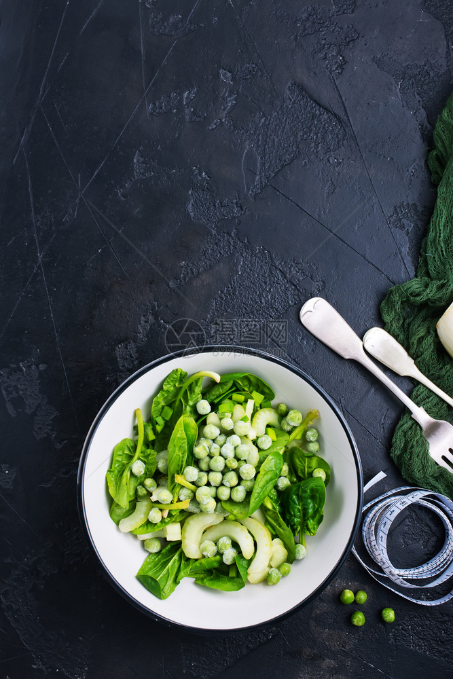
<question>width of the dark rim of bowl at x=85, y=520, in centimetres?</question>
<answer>About 21.1 centimetres.</answer>
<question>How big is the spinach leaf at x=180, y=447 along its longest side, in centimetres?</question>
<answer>About 5.7 centimetres.</answer>
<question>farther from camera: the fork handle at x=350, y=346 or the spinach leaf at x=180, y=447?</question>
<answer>The fork handle.</answer>
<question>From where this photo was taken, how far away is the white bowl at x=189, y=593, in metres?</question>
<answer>About 0.531 metres.</answer>
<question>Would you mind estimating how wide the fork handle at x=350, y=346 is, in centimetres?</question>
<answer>About 2.1 centimetres.</answer>
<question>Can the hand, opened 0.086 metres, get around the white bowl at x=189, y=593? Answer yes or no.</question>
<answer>No.</answer>
